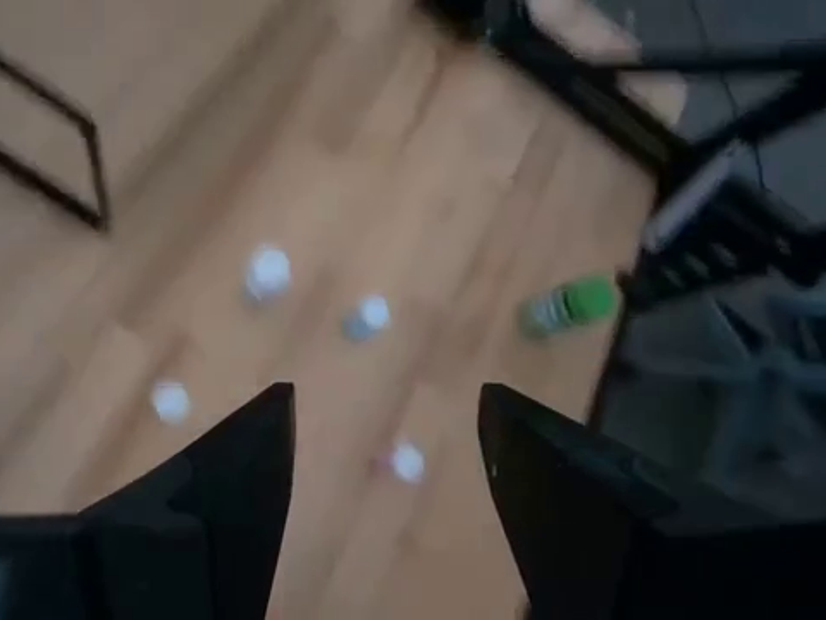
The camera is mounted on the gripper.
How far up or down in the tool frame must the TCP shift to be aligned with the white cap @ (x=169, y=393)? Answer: Down 143 millimeters
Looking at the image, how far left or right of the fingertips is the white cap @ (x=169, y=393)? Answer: Left 141 millimeters
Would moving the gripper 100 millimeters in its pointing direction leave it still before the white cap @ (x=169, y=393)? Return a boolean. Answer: True
